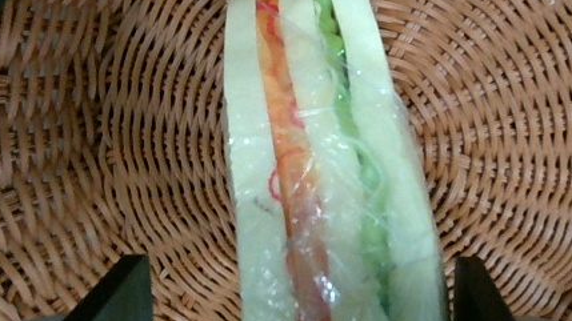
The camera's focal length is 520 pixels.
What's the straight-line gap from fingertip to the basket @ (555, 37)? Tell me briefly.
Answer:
My estimate: 4.9 inches.
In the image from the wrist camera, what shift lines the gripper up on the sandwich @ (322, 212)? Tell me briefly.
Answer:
Shift it 0.2 inches to the right and 1.2 inches up.
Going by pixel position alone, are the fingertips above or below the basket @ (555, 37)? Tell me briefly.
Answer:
In the photo, the fingertips are below the basket @ (555, 37).
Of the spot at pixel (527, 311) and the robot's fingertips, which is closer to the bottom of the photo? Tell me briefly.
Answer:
The spot at pixel (527, 311) is closer to the bottom edge than the robot's fingertips.
